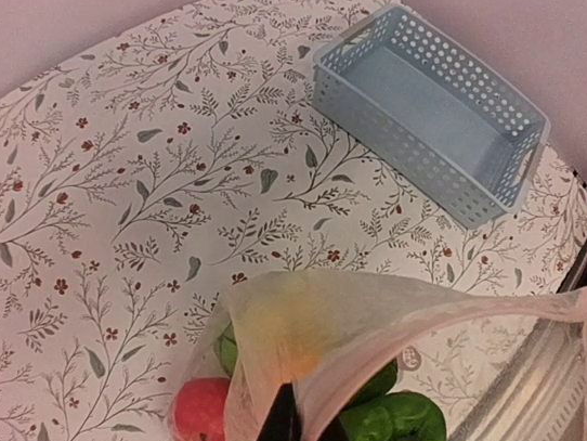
Q1. How far off is point (x=458, y=431) from whoever took this picture? Give it in inches.
A1. 13.4

Q2. What's the distance to point (x=367, y=404) from the camera position? Give it in inches.
A2. 7.1

Q3. Does the gap between the lens and point (x=403, y=194) exceed 40 inches? Return a boolean.
A3. false

Q4. Can you measure point (x=3, y=54) to point (x=233, y=111)? Give it in inches.
A4. 14.0

Q5. Let me know the depth of point (x=479, y=341). Give it in inches.
A5. 15.0

Q6. How far back from the lens is point (x=233, y=111)? Give it in inches.
A6. 17.8

Q7. Report the depth value at point (x=377, y=161). Give it in inches.
A7. 17.8

